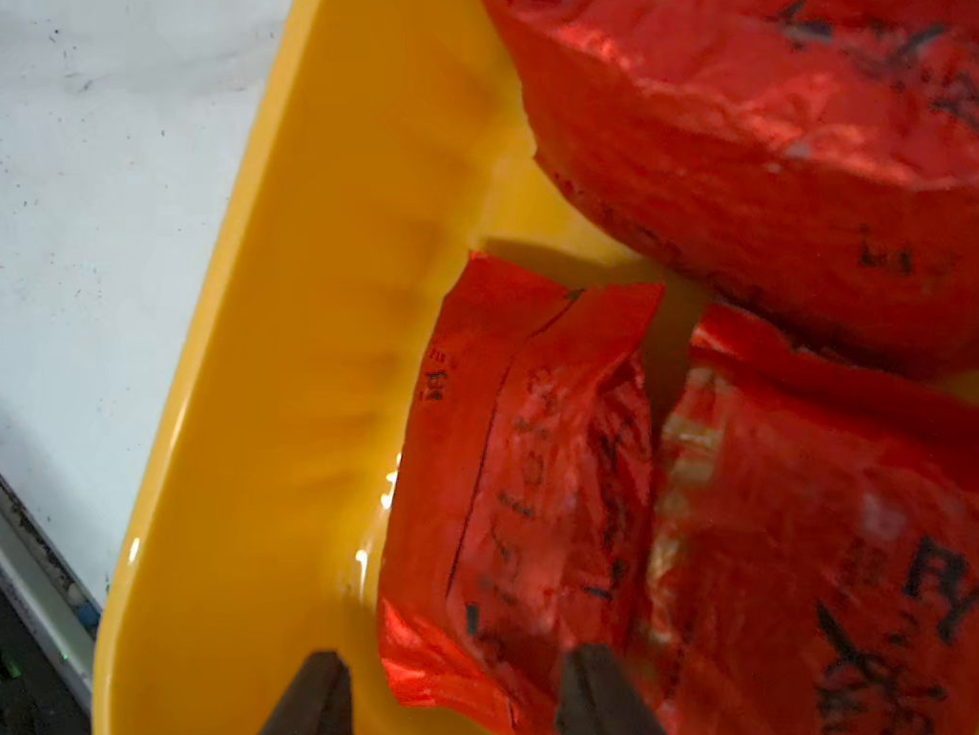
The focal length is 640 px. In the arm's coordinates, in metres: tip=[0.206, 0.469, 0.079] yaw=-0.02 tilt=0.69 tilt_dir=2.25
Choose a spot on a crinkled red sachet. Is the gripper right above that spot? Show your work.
Crinkled red sachet: pixel (515, 537)
Where the gripper would land: (508, 630)
Gap right in the image: about 0.002 m
Gap up in the image: about 0.014 m
Image right, in the arm's axes = (cos(yaw), sin(yaw)) = (cos(-0.02), sin(-0.02)) = (1.000, -0.020)
Image up, in the arm's axes = (-sin(yaw), cos(yaw)) = (0.020, 1.000)
Move = gap right * image right + gap up * image up = 0.002 * (1.000, -0.020) + 0.014 * (0.020, 1.000) = (0.002, 0.014) m
Target = tip + move = (0.206, 0.469) + (0.002, 0.014) = (0.208, 0.483) m
Length of the move = sqrt(0.002^2 + 0.014^2) = 0.014 m
Lined up (within 0.02 m)? 0.014 < 0.02, so yes
